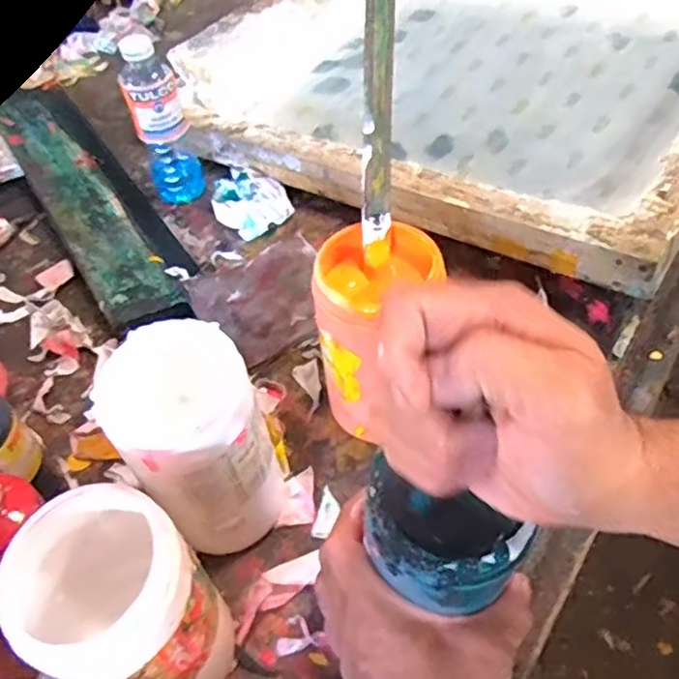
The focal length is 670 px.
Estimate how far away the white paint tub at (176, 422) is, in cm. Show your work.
Opposite edges: (126, 334), (268, 532)
Real size ≈ 17.3 cm
Apparent size = √((268 - 126)² + (532 - 334)²) = 244 px
Distance = focal length × real size / apparent size = 670 × 17.3 / 244 = 47.5 cm
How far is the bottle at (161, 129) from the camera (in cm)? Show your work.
Opposite edges: (130, 34), (189, 203)
Real size ≈ 19.8 cm
Apparent size = √((189 - 130)² + (203 - 34)²) = 179 px
Distance = focal length × real size / apparent size = 670 × 19.8 / 179 = 74.1 cm
